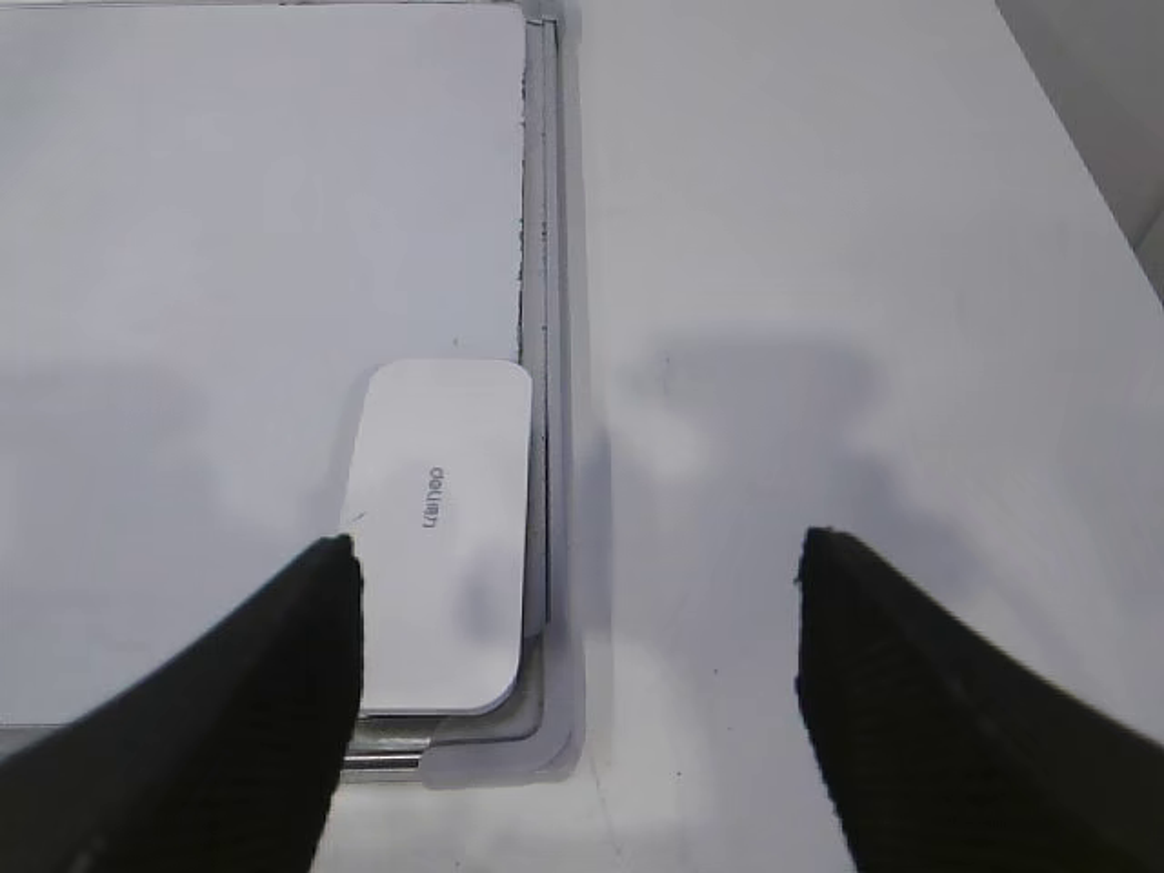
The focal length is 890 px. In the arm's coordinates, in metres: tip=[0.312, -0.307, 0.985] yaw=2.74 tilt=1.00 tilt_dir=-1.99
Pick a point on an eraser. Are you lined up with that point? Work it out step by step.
Eraser: pixel (446, 528)
Where the gripper would land if lowered vertically: (552, 809)
Gap right in the picture ≈ -0.035 m
Gap up in the picture ≈ 0.077 m
Picture right, in the arm's axes = (cos(yaw), sin(yaw)) = (cos(2.74), sin(2.74)) = (-0.920, 0.391)
Picture up, in the arm's axes = (-sin(yaw), cos(yaw)) = (-0.391, -0.920)
Move = gap right · picture right + gap up · picture up = -0.035 · (-0.920, 0.391) + 0.077 · (-0.391, -0.920) = (0.002, -0.085) m
Target = tip + move = (0.312, -0.307) + (0.002, -0.085) = (0.314, -0.392) m
Length of the move = √(0.002² + (-0.085)²) = 0.085 m
Lined up (within 0.02 m)? 0.085 ≥ 0.02, so no
